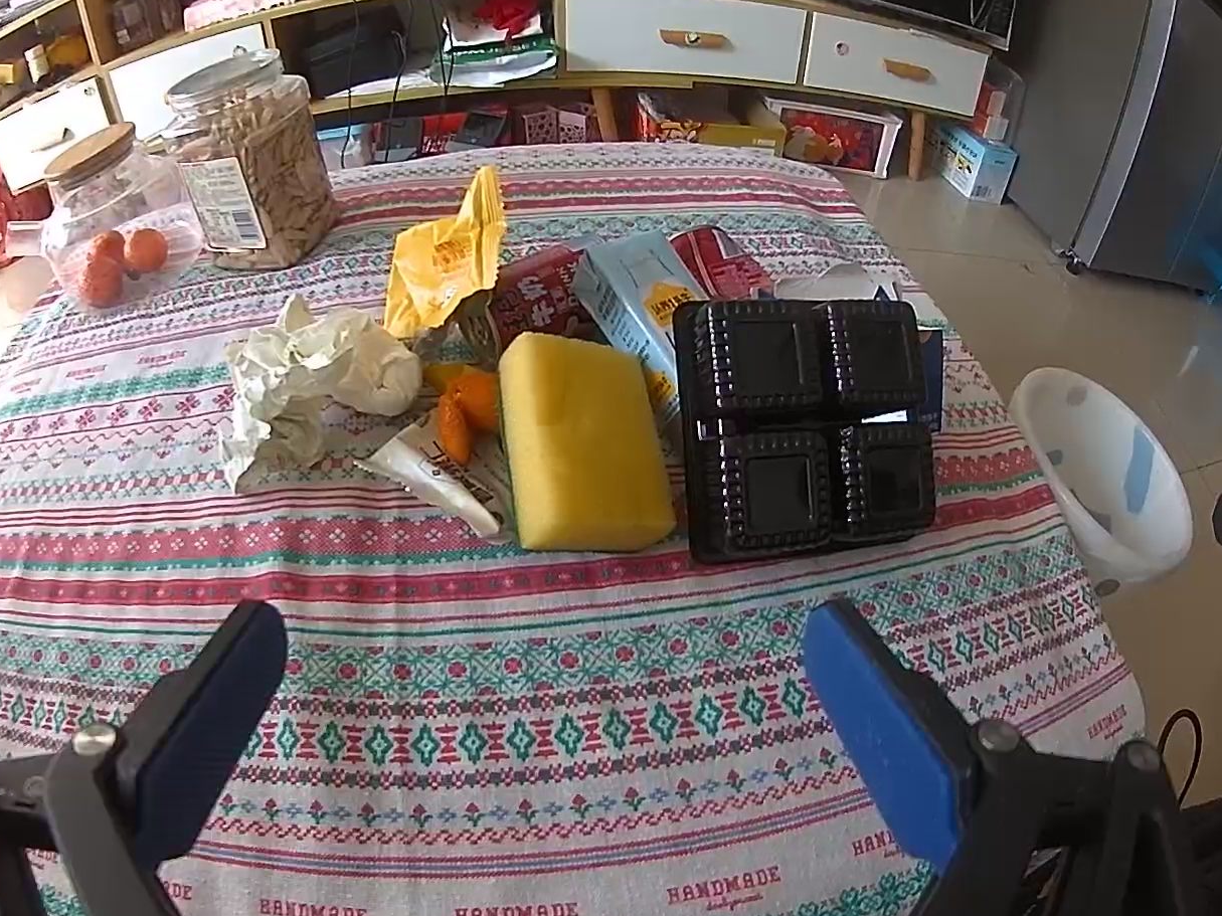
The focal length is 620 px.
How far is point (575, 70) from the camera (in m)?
1.02
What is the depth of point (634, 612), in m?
0.24
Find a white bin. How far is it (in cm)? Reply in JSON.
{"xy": [1053, 413], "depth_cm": 37.1}
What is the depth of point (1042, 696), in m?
0.19
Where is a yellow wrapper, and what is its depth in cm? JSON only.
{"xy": [445, 259], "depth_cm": 29.9}
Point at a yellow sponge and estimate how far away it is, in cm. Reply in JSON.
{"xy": [578, 418], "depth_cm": 24.9}
